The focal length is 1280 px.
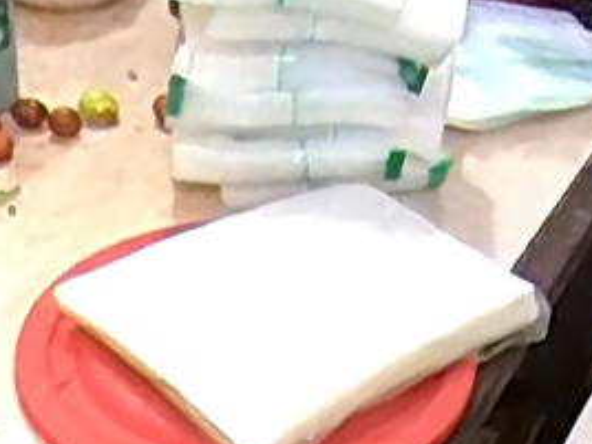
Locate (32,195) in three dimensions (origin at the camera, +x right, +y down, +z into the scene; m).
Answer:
(-0.163, -0.016, 0.807)

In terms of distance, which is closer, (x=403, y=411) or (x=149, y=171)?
(x=403, y=411)

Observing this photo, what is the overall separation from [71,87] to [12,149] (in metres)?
0.141

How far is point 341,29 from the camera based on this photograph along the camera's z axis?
731mm

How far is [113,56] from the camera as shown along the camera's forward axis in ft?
3.275

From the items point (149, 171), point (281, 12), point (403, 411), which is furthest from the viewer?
point (149, 171)

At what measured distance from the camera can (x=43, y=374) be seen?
2.108 feet

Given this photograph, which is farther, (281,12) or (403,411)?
(281,12)

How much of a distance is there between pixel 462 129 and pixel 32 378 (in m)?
0.361

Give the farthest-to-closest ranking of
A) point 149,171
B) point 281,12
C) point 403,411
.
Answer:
point 149,171, point 281,12, point 403,411

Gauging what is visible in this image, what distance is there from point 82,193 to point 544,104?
31.5 cm

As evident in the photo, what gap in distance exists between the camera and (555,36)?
3.253 feet

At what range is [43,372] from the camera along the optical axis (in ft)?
2.111

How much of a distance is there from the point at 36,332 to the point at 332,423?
0.559 ft

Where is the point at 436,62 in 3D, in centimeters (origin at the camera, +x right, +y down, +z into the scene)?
(8.3, -9.4, 75.4)

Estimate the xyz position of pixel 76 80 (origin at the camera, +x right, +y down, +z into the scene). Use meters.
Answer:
(-0.165, -0.106, 0.981)

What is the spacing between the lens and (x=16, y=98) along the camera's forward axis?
0.892 metres

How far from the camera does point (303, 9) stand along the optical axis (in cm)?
71.7

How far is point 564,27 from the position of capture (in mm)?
1002

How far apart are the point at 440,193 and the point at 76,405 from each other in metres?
0.291

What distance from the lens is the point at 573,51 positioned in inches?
38.23

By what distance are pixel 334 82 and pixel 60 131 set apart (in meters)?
0.214
